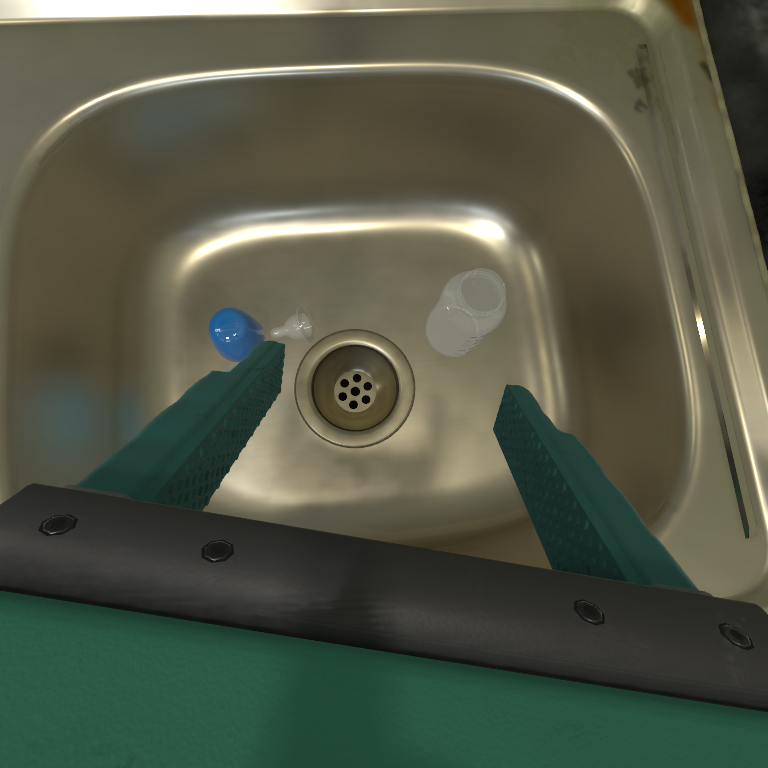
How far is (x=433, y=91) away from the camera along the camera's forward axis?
0.345 meters

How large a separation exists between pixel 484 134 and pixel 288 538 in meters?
0.402

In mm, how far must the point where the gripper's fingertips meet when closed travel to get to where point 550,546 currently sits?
99

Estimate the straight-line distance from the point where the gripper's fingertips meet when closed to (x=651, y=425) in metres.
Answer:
0.228

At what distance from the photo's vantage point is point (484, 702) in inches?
2.11

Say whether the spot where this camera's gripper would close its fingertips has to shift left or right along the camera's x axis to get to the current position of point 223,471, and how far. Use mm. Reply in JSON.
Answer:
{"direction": "left", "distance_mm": 53}

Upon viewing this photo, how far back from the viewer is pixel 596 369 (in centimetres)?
39.2

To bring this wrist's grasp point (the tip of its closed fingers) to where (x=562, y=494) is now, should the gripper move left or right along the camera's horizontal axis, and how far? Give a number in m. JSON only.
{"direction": "right", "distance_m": 0.049}

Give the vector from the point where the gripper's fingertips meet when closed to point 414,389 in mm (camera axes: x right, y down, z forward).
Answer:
(26, 4, 231)

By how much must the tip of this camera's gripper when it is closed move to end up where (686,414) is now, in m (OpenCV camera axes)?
(0.198, 0.019, 0.092)

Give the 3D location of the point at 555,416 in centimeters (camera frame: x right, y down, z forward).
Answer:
(16.5, 3.1, 43.3)

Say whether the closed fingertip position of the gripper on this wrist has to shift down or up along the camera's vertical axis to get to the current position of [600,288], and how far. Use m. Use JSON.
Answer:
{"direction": "up", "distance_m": 0.082}

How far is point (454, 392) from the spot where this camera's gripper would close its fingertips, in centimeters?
24.2

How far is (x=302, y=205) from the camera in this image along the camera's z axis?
44.6cm

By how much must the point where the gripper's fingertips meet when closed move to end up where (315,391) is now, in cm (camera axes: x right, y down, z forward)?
(-7.1, 0.6, 23.4)

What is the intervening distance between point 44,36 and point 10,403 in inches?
9.97

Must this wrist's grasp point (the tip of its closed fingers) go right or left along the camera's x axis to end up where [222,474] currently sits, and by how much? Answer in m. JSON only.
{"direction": "left", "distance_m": 0.053}

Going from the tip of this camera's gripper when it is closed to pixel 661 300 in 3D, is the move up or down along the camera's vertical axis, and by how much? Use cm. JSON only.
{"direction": "up", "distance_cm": 6.1}

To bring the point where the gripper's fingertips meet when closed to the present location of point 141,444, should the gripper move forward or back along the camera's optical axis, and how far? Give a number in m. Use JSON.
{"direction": "back", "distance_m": 0.098}

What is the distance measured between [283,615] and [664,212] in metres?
0.367
